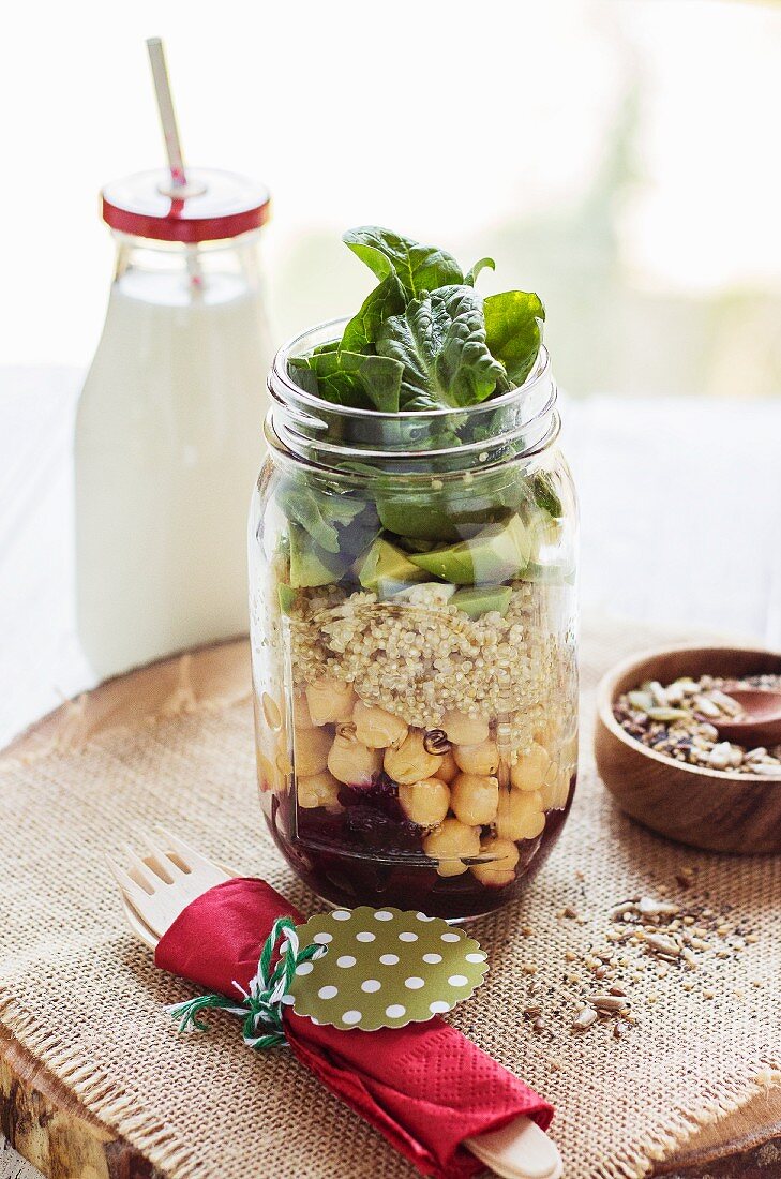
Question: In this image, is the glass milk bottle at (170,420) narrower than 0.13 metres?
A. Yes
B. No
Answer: A.

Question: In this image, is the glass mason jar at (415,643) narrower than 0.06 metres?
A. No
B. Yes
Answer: A.

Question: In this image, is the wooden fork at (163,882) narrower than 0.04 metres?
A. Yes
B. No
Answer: A.

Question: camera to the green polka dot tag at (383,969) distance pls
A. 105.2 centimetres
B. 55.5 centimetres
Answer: B.

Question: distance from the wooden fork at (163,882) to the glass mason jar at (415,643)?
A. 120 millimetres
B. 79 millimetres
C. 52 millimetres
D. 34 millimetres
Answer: A.

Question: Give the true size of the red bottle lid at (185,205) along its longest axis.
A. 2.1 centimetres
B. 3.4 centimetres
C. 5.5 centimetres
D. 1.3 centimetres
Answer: C.

